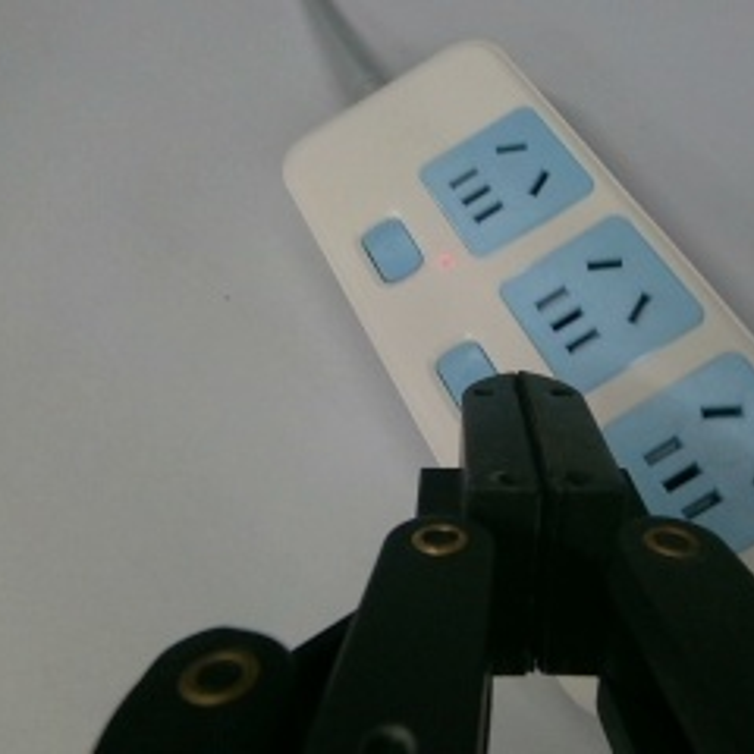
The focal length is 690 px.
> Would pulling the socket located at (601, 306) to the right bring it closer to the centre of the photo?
No.
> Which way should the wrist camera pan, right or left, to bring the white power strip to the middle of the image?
Right.
